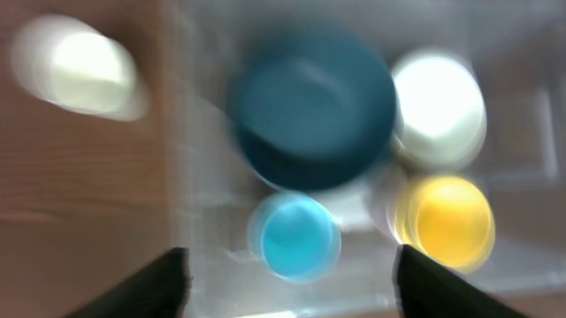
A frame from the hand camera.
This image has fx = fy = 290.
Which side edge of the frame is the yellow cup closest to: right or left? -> right
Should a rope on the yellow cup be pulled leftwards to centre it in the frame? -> yes
